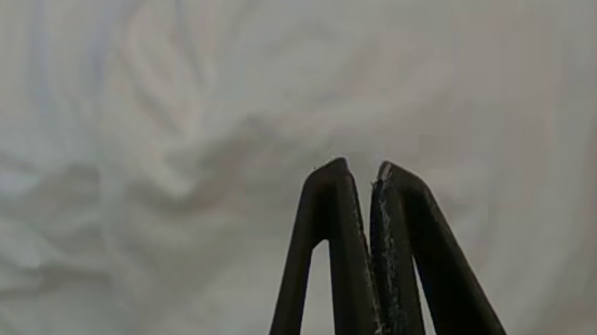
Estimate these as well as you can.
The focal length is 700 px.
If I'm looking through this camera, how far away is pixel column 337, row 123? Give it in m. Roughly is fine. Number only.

0.42

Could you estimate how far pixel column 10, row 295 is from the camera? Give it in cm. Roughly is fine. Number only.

51

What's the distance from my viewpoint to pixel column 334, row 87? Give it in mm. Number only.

419

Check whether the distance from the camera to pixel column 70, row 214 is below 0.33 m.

No

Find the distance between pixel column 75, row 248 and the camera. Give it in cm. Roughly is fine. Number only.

49

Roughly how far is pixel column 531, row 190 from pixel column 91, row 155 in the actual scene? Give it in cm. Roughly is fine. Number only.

29

